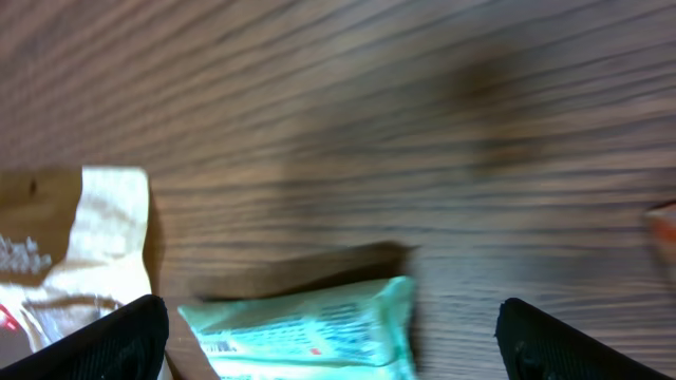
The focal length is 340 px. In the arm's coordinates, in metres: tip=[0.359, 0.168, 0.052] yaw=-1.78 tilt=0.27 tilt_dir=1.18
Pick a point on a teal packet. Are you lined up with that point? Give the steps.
Teal packet: pixel (330, 333)
Where the gripper would land: (371, 220)
Error right in the image ~ -0.011 m
Error up in the image ~ -0.042 m
Image right, in the arm's axes = (cos(yaw), sin(yaw)) = (cos(-1.78), sin(-1.78)) = (-0.208, -0.978)
Image up, in the arm's axes = (-sin(yaw), cos(yaw)) = (0.978, -0.208)
Move = error right * image right + error up * image up = -0.011 * (-0.208, -0.978) + (-0.042) * (0.978, -0.208) = (-0.039, 0.019) m
Goal = tip + move = (0.359, 0.168) + (-0.039, 0.019) = (0.320, 0.187) m
Length of the move = sqrt((-0.039)**2 + 0.019**2) = 0.043 m
Lined up (within 0.02 m)? 0.043 >= 0.02, so no
